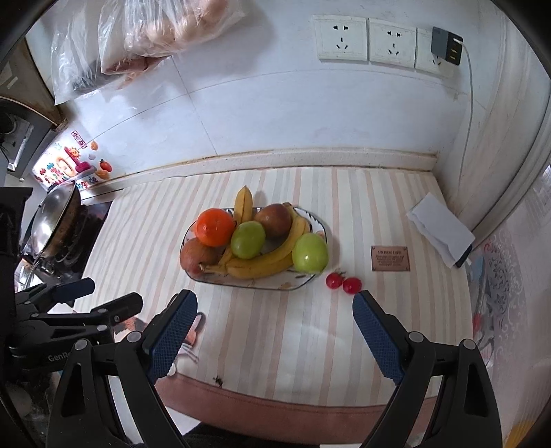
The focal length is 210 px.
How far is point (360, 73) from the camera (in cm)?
27.6
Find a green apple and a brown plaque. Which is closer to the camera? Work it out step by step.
Green apple: pixel (310, 254), depth ≈ 29.6 cm
Brown plaque: pixel (385, 257), depth ≈ 34.0 cm
Depths: 29.6 < 34.0
Closer to the camera: green apple
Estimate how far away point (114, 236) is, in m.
0.508
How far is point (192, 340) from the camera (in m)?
0.325
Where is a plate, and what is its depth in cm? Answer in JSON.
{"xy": [288, 280], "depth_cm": 34.1}
